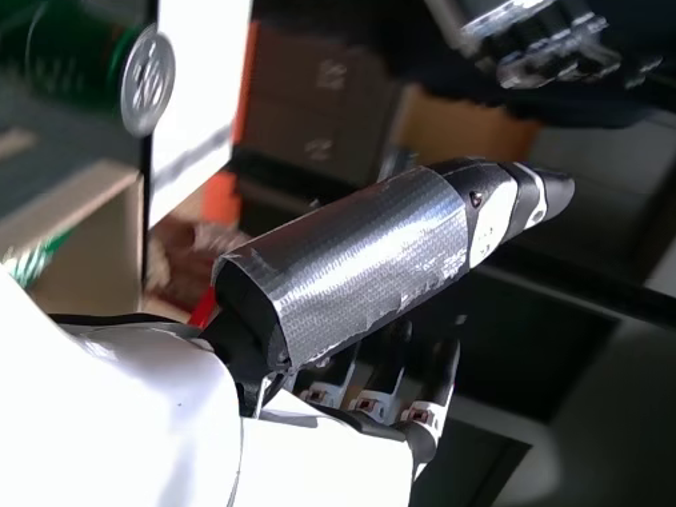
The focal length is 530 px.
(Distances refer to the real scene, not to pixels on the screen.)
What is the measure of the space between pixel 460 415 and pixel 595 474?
0.974 metres

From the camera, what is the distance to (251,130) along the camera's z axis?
2.732 metres

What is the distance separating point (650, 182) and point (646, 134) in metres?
0.271

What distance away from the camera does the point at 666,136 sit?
2639 mm

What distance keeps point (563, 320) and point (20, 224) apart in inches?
127.31

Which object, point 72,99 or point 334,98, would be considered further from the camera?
point 334,98

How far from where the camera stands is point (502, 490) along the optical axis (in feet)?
12.621

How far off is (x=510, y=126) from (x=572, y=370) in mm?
1547

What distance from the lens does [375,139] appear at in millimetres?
2570

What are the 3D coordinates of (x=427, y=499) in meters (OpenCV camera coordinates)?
(0.737, 2.031, 4.253)

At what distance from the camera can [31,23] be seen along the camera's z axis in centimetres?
24.5

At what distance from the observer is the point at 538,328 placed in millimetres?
3181

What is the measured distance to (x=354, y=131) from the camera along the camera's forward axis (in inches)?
101.40

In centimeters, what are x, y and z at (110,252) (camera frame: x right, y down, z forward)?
(-16.0, 0.0, 37.0)

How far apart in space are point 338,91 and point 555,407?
2422mm

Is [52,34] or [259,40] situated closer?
[52,34]

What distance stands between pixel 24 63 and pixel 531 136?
296.7cm

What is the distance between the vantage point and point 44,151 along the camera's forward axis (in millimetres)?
398

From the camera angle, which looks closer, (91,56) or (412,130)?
(91,56)

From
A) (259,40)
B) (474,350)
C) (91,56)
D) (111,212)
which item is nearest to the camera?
(91,56)

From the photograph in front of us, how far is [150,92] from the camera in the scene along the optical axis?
0.268 m

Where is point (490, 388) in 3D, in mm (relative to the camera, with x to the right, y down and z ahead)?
(1020, 910, 3471)

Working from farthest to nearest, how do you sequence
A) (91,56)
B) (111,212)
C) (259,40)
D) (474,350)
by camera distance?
(474,350)
(259,40)
(111,212)
(91,56)
